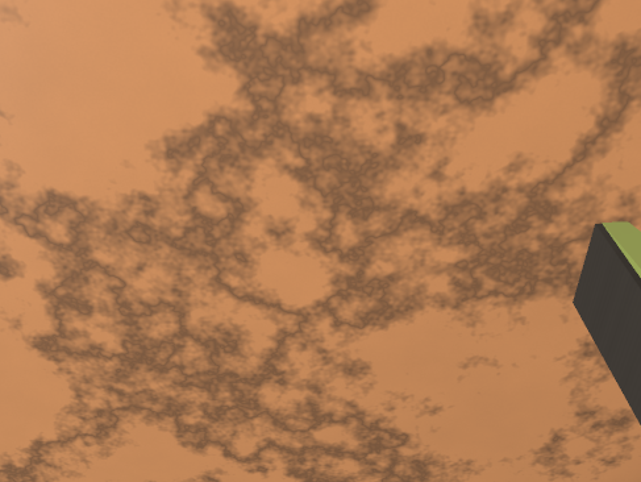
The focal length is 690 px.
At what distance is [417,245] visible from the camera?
0.271 meters

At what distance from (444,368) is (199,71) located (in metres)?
0.172

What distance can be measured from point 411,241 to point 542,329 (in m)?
0.076

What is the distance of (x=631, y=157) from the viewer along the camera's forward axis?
24.9cm

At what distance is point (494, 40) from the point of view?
0.221 m

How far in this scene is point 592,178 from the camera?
254 millimetres

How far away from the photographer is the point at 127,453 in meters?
0.347

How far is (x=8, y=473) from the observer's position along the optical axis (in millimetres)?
356

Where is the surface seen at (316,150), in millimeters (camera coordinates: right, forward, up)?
(-1, 244, 32)

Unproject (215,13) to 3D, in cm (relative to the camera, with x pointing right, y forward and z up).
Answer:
(-3.3, 21.3, 7.2)

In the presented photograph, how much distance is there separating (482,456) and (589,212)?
149 mm

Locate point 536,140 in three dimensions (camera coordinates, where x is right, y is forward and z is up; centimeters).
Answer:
(7.5, 24.4, 3.5)

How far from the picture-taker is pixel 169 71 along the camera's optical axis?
22.4 cm

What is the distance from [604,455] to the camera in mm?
353

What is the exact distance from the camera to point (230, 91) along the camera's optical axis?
22.9 cm
